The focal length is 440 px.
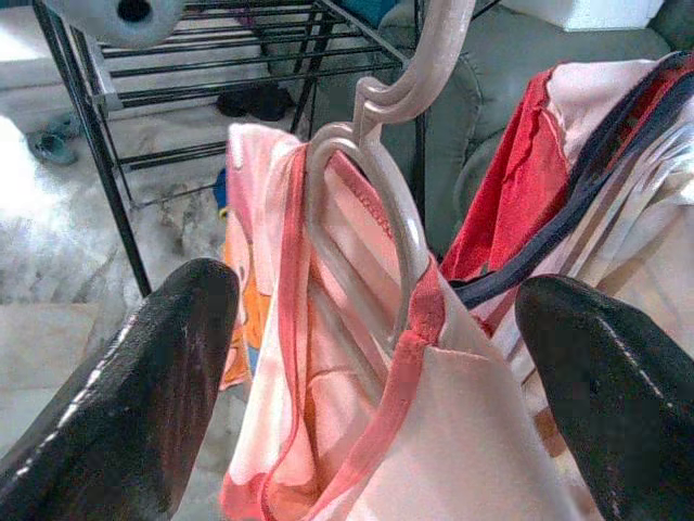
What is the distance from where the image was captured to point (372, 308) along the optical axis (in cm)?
17.5

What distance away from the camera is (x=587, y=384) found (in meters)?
0.078

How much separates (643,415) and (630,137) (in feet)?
0.839

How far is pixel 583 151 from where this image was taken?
0.321 m

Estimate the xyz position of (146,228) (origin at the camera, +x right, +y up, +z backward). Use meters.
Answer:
(-0.457, 0.069, -0.988)

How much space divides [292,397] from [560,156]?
0.290 m

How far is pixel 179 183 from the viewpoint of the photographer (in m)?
1.092

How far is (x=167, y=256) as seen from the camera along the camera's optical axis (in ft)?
3.114

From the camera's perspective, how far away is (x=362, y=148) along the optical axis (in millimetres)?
141

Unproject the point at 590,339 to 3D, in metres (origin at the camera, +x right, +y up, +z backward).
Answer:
(0.041, -0.014, -0.075)

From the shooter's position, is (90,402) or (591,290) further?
(591,290)

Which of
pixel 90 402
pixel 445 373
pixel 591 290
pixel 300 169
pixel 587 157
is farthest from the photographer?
pixel 587 157

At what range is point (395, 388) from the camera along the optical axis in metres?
0.130

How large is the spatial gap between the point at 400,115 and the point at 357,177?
52 millimetres

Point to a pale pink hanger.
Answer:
[374,186]

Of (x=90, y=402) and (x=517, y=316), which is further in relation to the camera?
(x=517, y=316)

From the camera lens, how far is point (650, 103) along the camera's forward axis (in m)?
0.266

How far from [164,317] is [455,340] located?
0.076 m
